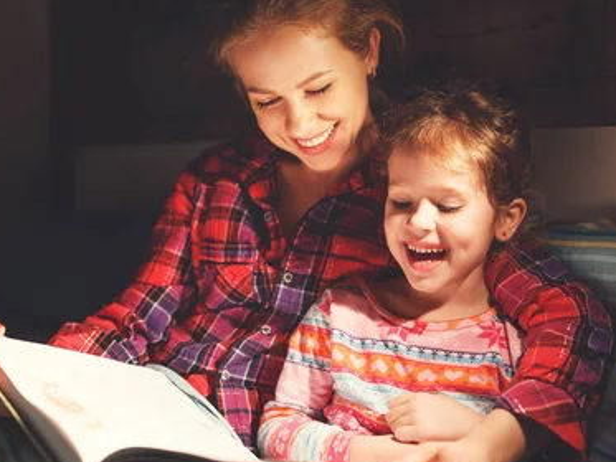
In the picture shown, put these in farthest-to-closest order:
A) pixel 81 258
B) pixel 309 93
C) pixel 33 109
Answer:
pixel 33 109 > pixel 81 258 > pixel 309 93

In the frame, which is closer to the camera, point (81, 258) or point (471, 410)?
point (471, 410)

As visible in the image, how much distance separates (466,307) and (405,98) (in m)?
0.35

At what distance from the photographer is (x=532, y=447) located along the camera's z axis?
35.4 inches

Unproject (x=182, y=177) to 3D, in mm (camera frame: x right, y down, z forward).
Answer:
(-212, -91, 1441)

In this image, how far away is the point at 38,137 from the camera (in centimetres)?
248

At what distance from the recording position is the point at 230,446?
0.90m

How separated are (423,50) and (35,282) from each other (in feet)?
2.83

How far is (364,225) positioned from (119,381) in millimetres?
412

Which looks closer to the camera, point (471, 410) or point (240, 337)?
point (471, 410)

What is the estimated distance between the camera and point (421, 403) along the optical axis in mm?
906

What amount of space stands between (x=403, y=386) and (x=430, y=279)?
0.13 m

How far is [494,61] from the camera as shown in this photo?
4.51 ft

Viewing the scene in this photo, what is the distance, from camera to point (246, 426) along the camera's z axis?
121 cm

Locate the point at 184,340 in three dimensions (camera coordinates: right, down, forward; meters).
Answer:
(-0.20, 0.18, 1.36)

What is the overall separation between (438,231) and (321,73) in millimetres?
327

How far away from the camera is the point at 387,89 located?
1480 mm

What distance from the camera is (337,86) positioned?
1199mm

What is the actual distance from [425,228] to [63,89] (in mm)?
1757

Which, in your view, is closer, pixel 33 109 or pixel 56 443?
pixel 56 443

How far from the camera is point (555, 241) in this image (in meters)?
1.09

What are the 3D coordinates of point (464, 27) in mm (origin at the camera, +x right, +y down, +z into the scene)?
(262, -340, 1406)

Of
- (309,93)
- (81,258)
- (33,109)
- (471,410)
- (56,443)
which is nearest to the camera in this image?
(56,443)
